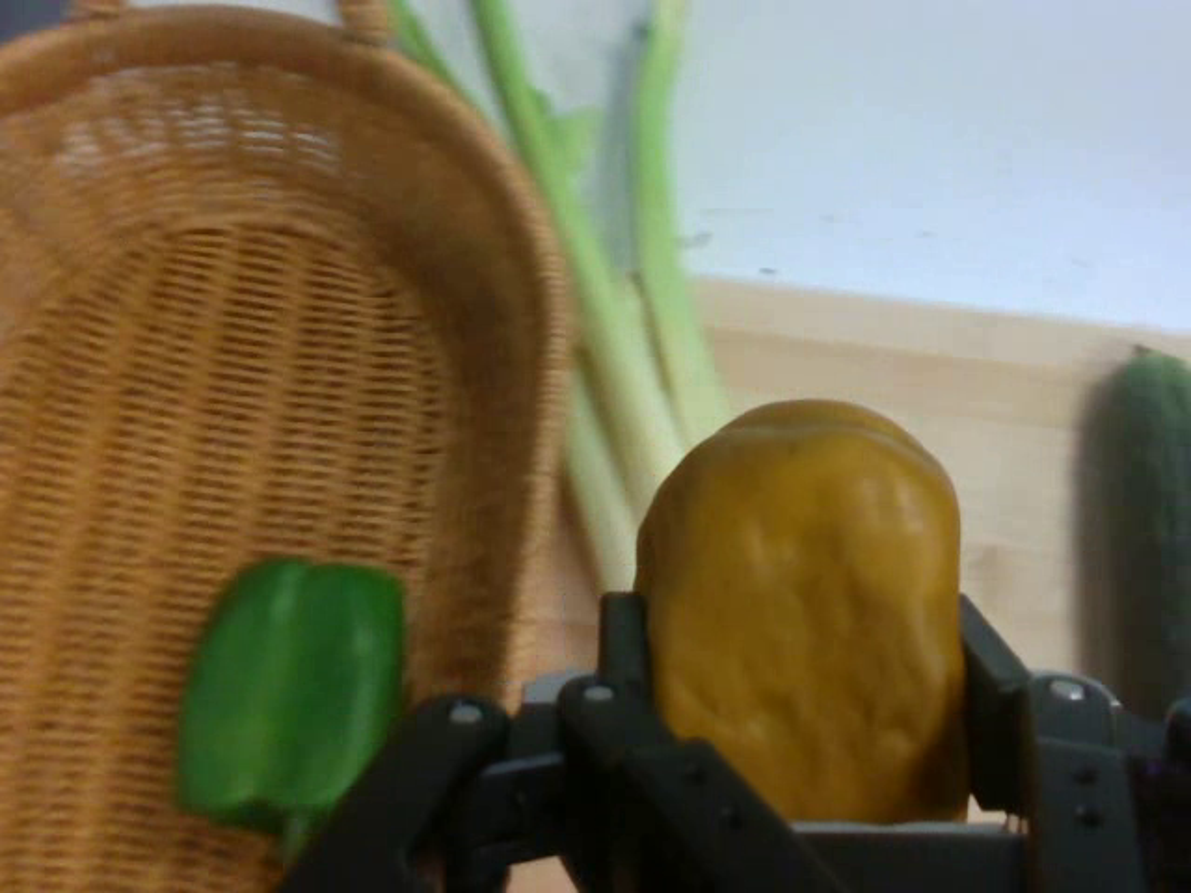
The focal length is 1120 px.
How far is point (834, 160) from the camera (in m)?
0.462
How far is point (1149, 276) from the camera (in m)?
0.446
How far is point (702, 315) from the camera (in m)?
0.437
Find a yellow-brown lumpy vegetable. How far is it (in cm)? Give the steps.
Location: (802, 607)
Edge pixels: (649, 617), (958, 608)
Size in the image = √((958 - 649)² + (617 - 608)²) = 309 px
True size ≈ 4.1 cm
Depth = focal length × true size / size in the image = 1120 × 4.1 / 309 = 14.9 cm
